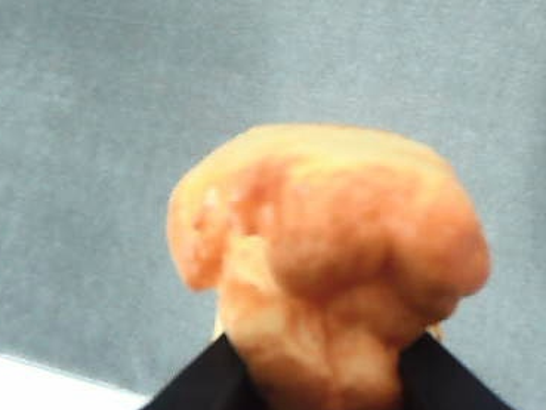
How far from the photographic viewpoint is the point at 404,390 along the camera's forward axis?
9.4cm

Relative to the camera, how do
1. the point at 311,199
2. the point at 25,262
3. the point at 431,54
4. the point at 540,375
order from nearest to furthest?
1. the point at 311,199
2. the point at 540,375
3. the point at 431,54
4. the point at 25,262

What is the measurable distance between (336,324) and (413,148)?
0.030 meters

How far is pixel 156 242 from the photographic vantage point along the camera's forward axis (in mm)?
370

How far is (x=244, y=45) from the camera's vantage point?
0.357 metres

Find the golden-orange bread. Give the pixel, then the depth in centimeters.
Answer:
[333, 242], 8.6 centimeters

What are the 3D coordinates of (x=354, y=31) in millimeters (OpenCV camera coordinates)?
(42, -89, 336)

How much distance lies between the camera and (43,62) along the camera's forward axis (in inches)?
15.76

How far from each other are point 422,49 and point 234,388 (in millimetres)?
265

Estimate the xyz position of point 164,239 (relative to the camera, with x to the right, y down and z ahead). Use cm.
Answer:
(-5.8, 1.8, 36.8)

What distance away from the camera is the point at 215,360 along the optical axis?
0.326 feet

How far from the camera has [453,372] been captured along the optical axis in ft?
0.303

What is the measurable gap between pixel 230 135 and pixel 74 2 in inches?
5.08

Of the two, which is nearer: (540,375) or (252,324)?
(252,324)

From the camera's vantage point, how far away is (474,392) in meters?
0.087

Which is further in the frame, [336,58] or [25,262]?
[25,262]

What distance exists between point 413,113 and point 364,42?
4.5cm

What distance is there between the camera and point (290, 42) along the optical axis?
0.348 metres
